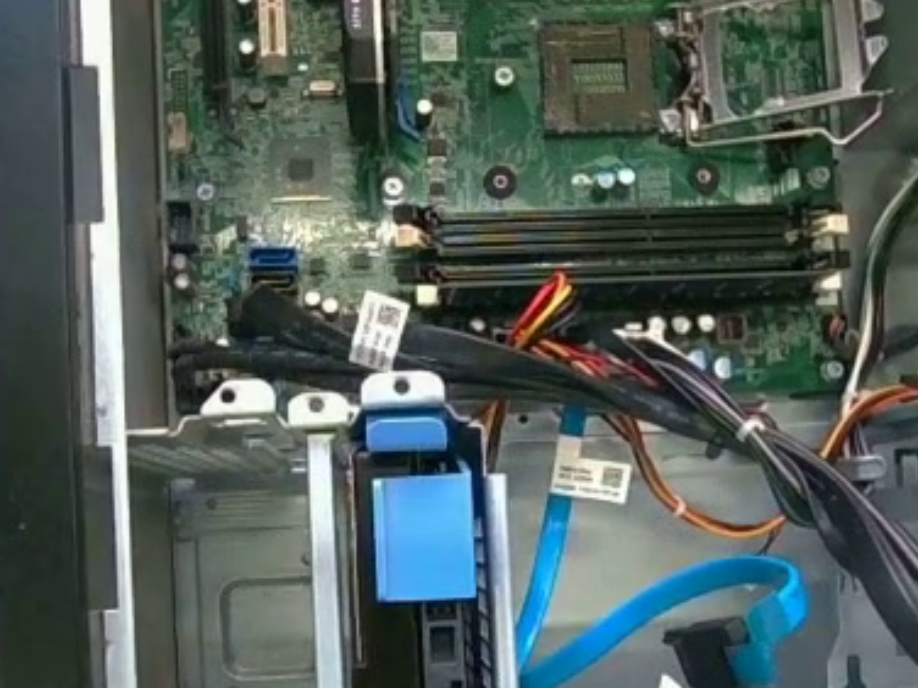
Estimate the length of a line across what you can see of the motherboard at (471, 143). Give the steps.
Actual size ≈ 24.2 cm
Edges: (164, 143), (831, 143)
Apparent size = 831 - 164 = 667 px
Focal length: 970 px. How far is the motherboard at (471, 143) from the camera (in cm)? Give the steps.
Depth = focal length * actual size / apparent size = 970 * 24.2 / 667 = 35.2 cm
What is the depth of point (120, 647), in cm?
18.9
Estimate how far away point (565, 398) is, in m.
0.287
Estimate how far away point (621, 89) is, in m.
0.355
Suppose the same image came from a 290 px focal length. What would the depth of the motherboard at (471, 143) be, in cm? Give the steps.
Depth = focal length * actual size / apparent size = 290 * 24.2 / 667 = 10.5 cm
